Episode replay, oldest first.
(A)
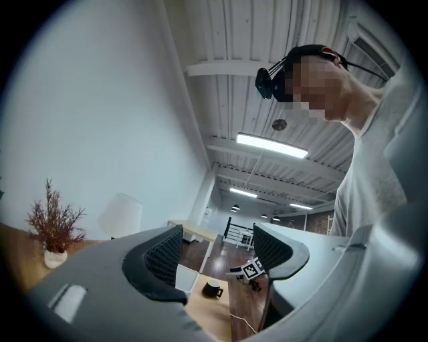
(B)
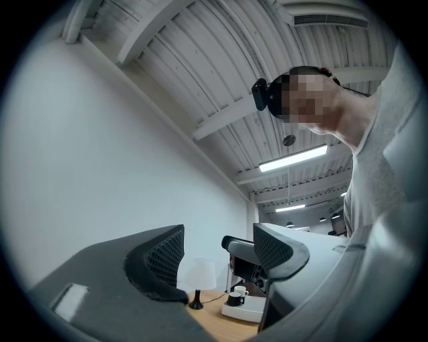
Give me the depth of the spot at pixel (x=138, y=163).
3.1 ft.
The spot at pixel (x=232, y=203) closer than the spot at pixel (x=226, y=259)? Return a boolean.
False
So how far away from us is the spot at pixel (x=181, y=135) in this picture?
4.9 ft.
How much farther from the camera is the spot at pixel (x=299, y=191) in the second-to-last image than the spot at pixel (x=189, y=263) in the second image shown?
6.2 ft.
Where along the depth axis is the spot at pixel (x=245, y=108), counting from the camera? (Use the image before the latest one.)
5.1 ft.
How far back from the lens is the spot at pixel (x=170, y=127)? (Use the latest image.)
4.6 ft.
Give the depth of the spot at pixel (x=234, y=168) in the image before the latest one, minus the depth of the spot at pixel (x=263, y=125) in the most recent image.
6.5 ft.
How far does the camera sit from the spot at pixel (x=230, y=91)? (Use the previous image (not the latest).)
4.4 ft.
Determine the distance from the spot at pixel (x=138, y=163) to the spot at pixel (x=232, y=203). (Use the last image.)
7.1 ft.
